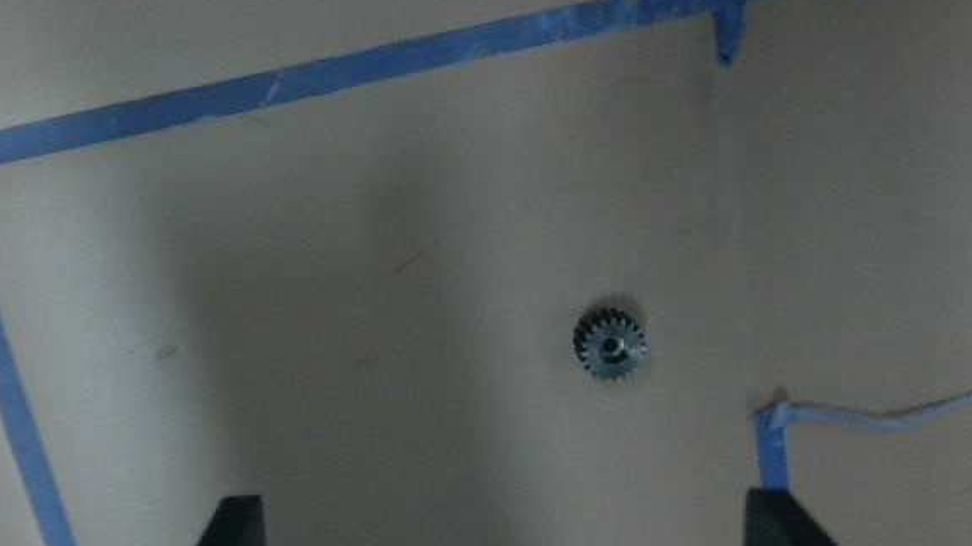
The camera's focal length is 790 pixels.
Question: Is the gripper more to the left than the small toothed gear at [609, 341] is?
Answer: Yep.

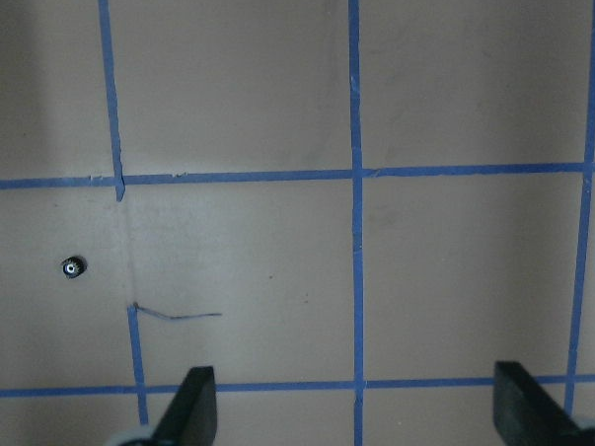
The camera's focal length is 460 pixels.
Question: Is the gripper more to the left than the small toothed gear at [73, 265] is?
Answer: Nope.

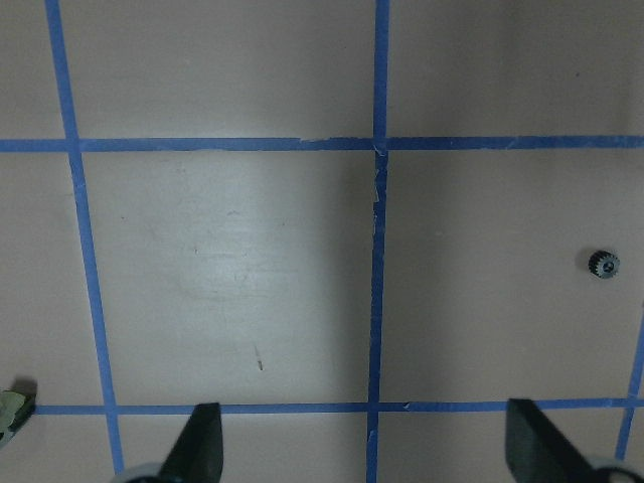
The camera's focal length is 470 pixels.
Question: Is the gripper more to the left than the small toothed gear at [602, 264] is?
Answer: Yep.

